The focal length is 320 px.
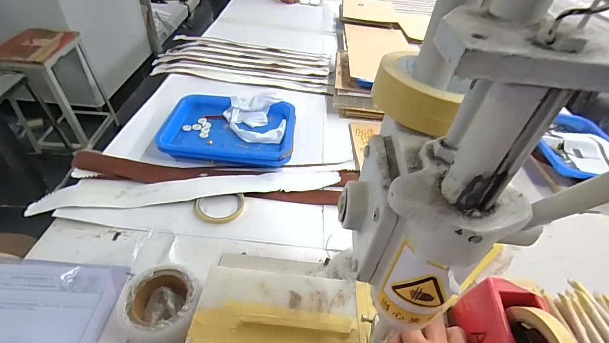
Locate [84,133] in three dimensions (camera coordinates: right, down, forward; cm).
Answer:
(-102.8, -17.6, 149.7)

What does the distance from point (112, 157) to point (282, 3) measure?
119.9cm

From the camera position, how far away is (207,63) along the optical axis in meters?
0.996

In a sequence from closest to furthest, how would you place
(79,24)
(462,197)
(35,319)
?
(462,197) → (35,319) → (79,24)

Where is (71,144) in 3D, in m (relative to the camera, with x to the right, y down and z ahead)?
(-1.065, -0.125, 1.462)

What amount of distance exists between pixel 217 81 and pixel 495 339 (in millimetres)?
861

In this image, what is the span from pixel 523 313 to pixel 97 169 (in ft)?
2.273

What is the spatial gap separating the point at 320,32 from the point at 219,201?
0.943 m

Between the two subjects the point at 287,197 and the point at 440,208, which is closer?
the point at 440,208

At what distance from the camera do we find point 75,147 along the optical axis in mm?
1476

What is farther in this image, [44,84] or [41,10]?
[41,10]

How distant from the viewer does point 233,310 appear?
1.313ft

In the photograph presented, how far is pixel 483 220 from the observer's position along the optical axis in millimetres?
187

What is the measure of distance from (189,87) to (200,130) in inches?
8.68

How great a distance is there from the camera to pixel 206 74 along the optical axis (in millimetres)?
949

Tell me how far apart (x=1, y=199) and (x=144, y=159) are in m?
1.314

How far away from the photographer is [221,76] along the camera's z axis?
0.945 metres

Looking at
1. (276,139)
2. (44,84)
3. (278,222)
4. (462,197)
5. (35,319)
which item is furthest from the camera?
(44,84)

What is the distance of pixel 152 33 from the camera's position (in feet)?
6.980

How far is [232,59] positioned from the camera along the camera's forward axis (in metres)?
1.022

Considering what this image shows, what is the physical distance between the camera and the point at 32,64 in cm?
123.2

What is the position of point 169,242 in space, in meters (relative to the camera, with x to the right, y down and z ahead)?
(-0.223, 0.117, 0.531)

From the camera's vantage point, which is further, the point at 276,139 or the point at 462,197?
the point at 276,139
